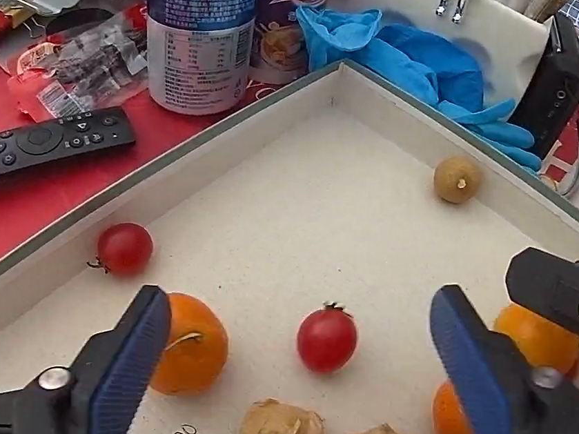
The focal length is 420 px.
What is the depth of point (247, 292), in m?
0.173
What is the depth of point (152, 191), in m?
0.177
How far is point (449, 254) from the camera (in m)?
0.207
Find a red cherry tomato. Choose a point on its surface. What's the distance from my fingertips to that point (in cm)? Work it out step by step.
Where the fingertips would meet: at (298, 292), depth ~ 13.1 cm
Red cherry tomato: at (327, 332), depth ~ 14.1 cm
Ahead = object depth - fingertip depth = 14.1 - 13.1 = 1.0 cm
Right of the fingertips ~ 1.0 cm
Down from the fingertips ~ 1.7 cm
Straight-line distance = sqrt(ahead**2 + right**2 + down**2) = sqrt(1.0**2 + 1.0**2 + 1.7**2) = 2.2 cm
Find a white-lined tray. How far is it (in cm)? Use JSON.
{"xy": [300, 204], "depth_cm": 21.2}
